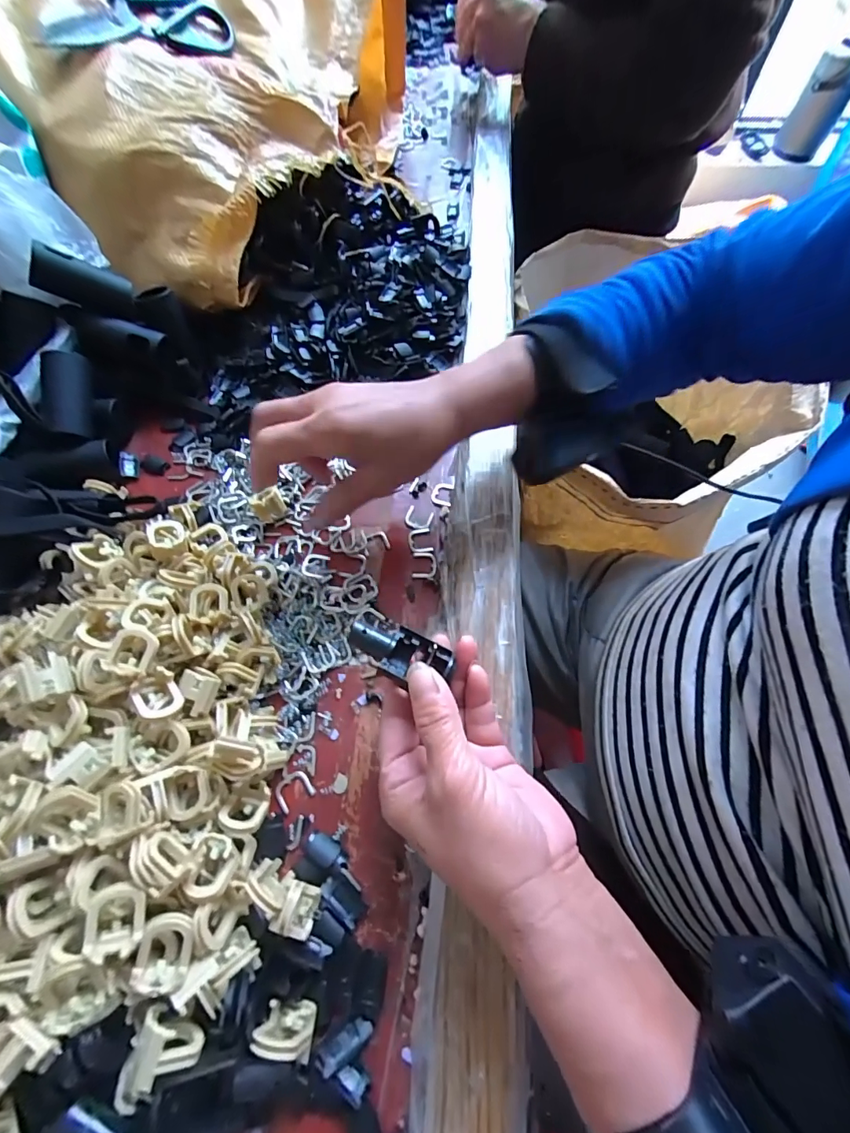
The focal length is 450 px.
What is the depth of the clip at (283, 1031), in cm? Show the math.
Endpoints: (251, 1032), (313, 1032)
Actual size ≈ 2.7 cm
Size in pixels = 313 - 251 = 62 px
Distance = focal length * actual size / size in pixels = 450 * 2.7 / 62 = 19.6 cm
